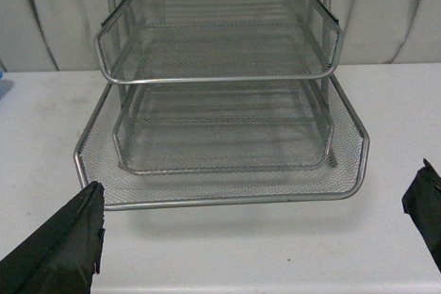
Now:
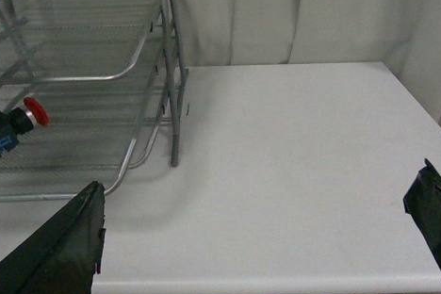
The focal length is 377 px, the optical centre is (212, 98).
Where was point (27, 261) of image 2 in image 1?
on the gripper
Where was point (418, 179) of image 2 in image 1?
on the gripper
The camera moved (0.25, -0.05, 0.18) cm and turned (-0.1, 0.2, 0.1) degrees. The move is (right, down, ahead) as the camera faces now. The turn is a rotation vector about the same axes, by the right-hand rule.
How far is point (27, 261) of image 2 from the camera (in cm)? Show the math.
In image 1: it moves with the camera, so can't triangulate
Depth by eye ~ 7.0 cm
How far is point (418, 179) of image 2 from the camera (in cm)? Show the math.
In image 1: it moves with the camera, so can't triangulate
Depth by eye ~ 9.7 cm
